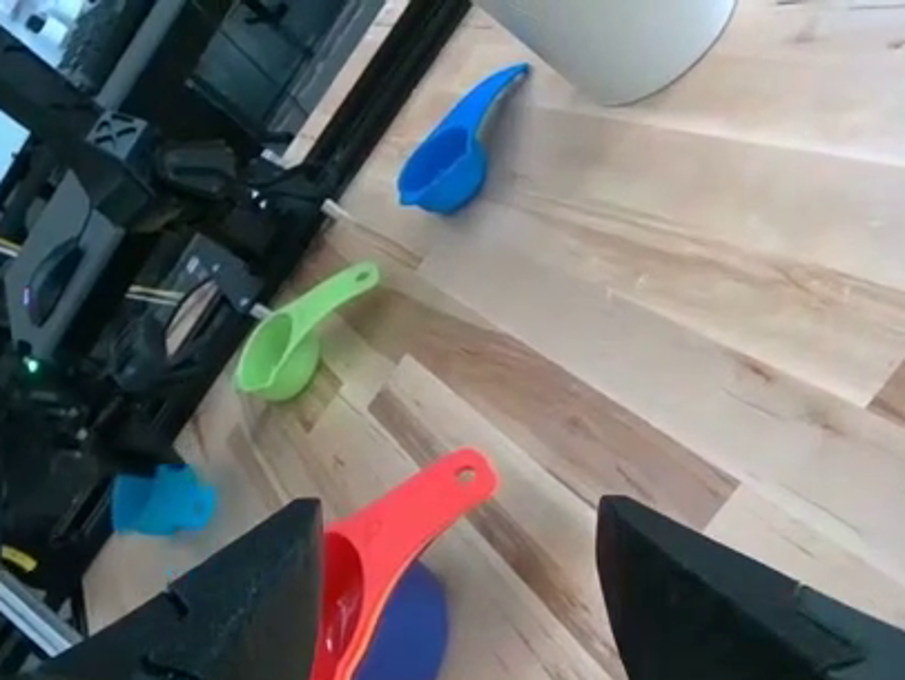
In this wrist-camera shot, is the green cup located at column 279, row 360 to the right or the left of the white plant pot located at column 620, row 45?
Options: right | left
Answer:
left
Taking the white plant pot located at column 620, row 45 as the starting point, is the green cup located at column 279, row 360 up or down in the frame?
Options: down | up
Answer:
down
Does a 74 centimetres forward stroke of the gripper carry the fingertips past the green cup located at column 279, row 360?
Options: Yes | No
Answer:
Yes
